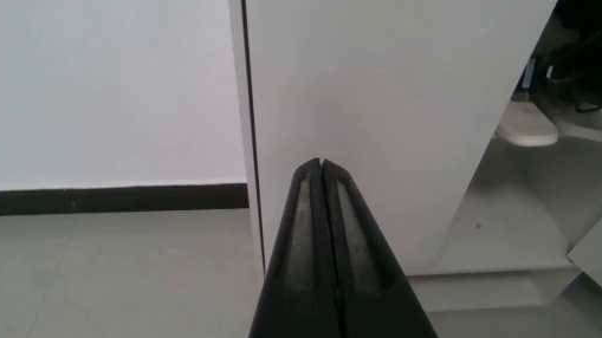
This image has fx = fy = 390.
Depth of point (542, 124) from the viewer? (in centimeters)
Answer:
41.8 centimeters
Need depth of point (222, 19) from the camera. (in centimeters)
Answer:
51.3 centimeters
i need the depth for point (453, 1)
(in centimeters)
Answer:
27.3 centimeters
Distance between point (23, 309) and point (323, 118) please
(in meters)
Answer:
0.604 meters
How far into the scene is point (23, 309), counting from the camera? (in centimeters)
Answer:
59.3 centimeters
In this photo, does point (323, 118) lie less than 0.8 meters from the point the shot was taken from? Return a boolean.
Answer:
True
